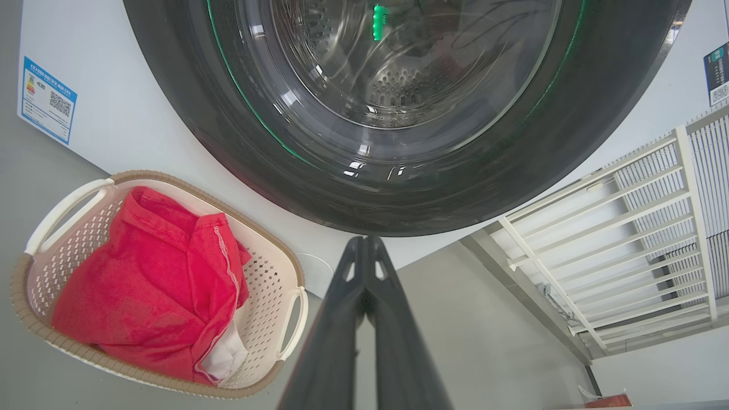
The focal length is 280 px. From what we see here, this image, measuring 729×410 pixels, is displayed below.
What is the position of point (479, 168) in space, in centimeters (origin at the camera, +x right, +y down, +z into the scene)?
(13.5, -3.4, 32.6)

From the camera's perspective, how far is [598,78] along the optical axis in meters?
0.246

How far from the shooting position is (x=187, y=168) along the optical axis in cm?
40.2

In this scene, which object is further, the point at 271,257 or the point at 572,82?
the point at 271,257

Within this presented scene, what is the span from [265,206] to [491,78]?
356mm

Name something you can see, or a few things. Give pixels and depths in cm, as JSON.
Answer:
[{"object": "basket", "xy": [278, 273], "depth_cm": 45.9}]

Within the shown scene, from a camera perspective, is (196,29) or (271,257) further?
(271,257)

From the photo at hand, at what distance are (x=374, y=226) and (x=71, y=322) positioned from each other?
36.5cm

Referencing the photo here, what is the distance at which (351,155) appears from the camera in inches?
14.48

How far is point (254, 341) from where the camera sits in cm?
41.7

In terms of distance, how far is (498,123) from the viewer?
0.304m

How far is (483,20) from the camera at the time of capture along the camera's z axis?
27.8cm

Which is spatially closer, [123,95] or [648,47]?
[648,47]

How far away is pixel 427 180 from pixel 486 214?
3.42 inches

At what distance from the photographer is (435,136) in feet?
1.147

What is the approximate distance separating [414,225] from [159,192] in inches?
13.90

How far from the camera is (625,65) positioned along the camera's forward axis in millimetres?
233

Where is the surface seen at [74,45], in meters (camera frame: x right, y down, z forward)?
(-0.341, -0.179, 0.301)
